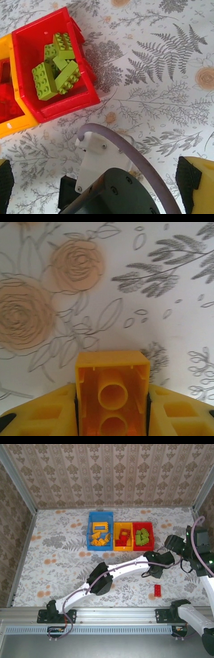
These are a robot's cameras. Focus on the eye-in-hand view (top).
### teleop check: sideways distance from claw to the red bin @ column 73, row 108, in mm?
30 to the left

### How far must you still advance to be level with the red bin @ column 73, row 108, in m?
0.258

